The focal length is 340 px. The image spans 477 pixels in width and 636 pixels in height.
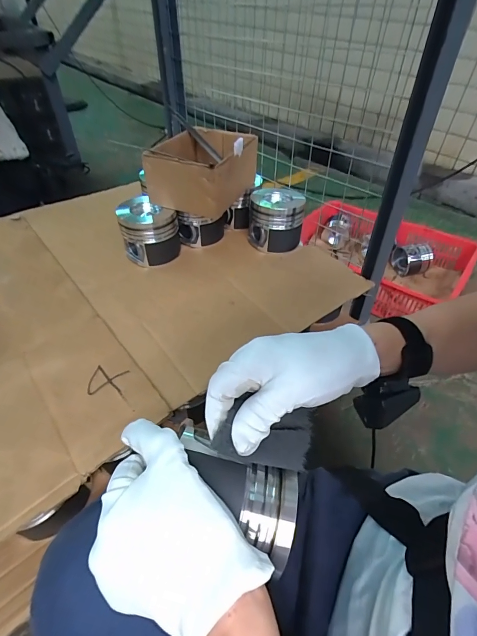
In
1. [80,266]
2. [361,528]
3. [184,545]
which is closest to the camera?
[184,545]

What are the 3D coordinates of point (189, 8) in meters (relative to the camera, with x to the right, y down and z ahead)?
(-0.316, -1.988, 2.161)

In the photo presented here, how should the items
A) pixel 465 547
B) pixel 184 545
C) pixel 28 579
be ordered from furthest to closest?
1. pixel 28 579
2. pixel 465 547
3. pixel 184 545

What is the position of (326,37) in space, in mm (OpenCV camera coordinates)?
(108, -342, 411)

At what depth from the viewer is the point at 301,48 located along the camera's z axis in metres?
0.46

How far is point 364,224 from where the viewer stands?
1.36m

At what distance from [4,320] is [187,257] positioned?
1.107ft

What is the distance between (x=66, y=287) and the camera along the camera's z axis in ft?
2.00

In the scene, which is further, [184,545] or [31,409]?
[31,409]

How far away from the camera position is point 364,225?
4.465 feet

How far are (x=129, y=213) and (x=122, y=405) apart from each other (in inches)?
13.49

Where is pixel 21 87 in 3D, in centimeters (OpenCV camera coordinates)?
(-74.4, -79.0, 115.0)

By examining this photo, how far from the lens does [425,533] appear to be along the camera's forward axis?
28.4cm

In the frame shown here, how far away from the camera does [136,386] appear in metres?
0.46

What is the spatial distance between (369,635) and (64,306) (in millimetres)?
570

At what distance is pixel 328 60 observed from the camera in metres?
0.46

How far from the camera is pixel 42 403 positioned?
0.44 meters

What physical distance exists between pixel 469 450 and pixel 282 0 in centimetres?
94.2

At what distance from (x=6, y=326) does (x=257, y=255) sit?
0.46 meters

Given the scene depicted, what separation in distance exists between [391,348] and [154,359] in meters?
0.32

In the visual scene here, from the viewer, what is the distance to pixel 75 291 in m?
0.60

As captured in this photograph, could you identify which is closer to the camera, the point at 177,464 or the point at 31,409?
the point at 177,464

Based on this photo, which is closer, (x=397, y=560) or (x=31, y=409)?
(x=397, y=560)
